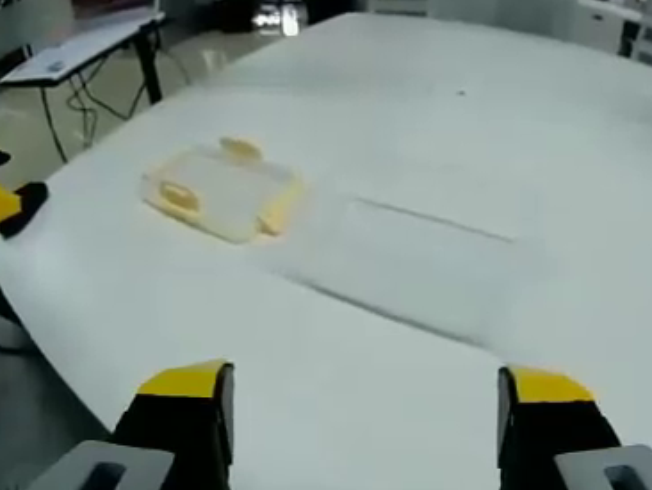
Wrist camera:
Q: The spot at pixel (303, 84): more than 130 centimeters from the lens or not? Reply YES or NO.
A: NO
